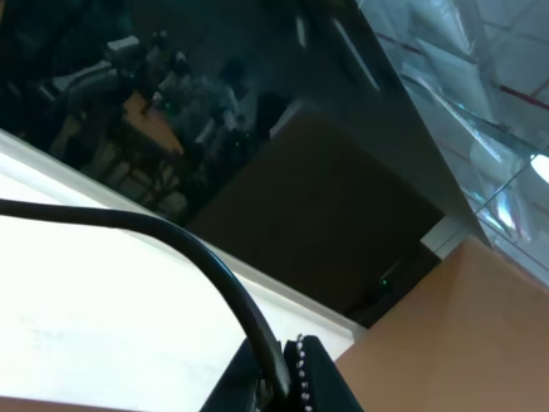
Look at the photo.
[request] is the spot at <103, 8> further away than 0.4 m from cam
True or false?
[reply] True
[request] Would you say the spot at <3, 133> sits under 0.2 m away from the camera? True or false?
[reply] False
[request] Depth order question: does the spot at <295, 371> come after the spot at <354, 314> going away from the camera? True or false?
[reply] False
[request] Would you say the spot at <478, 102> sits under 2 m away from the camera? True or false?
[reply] False
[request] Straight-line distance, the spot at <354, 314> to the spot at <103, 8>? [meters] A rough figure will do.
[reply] 0.92 m
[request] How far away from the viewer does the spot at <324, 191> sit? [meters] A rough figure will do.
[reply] 0.83 m
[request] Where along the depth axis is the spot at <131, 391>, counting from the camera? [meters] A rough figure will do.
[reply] 0.79 m
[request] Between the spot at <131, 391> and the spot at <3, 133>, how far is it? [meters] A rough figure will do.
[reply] 0.54 m
